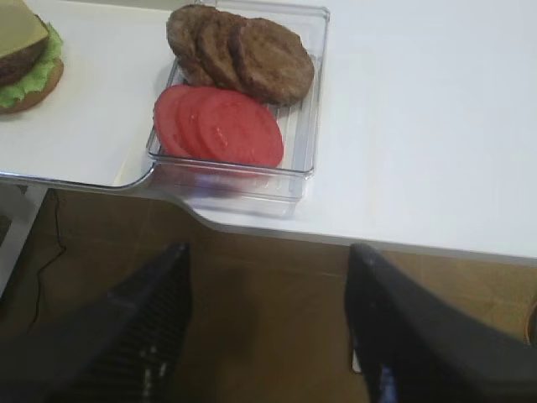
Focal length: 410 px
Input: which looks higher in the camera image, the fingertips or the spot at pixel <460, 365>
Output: The fingertips are higher in the camera image.
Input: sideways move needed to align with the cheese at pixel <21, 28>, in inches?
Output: 9 inches left, more or less.
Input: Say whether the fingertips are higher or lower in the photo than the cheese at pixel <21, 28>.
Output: The fingertips are lower in the photo.
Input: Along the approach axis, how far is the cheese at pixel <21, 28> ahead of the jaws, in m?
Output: Roughly 0.31 metres ahead of the tips.
